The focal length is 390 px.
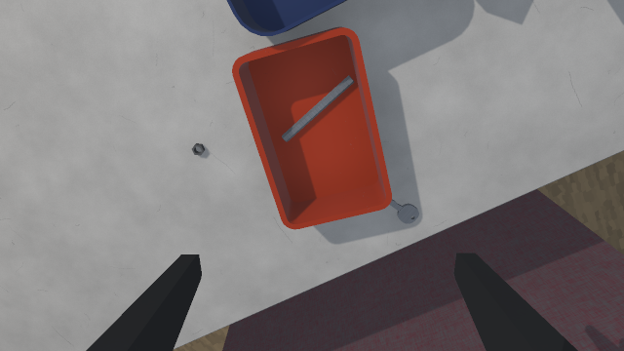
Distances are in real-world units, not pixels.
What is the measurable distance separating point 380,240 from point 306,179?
10.0 cm

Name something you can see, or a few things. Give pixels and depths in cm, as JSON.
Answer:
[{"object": "nut", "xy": [198, 145], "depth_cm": 34.8}, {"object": "key", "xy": [406, 212], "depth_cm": 37.1}, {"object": "tray", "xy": [330, 142], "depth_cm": 34.7}]

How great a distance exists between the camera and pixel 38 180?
36.8cm

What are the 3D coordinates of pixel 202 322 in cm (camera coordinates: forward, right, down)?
(42.9, -12.2, 16.3)

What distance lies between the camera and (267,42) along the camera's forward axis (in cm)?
31.9

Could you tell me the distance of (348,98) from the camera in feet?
1.091

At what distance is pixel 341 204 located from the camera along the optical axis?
0.342 metres

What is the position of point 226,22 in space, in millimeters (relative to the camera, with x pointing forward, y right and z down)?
(314, -69, -124)

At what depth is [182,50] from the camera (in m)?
0.322

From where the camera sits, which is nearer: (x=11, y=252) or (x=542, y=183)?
(x=542, y=183)

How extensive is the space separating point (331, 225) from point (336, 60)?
157 millimetres

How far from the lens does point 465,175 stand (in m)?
0.361

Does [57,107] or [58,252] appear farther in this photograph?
[58,252]

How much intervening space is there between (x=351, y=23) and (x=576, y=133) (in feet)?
0.733

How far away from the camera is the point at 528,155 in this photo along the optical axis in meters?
0.353

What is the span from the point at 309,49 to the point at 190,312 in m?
0.305

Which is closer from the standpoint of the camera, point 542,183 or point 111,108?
point 111,108

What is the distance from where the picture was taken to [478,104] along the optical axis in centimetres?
33.6
